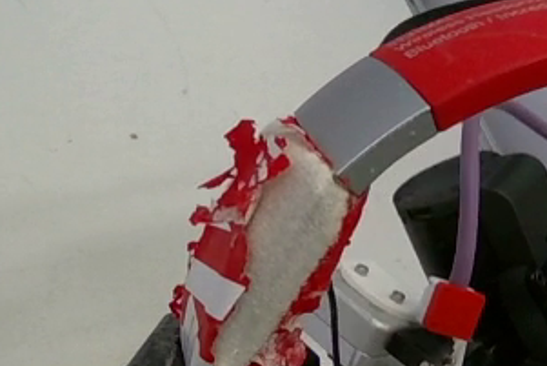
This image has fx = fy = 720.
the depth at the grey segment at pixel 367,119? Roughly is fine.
9cm
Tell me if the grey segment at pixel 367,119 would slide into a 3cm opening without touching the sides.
yes
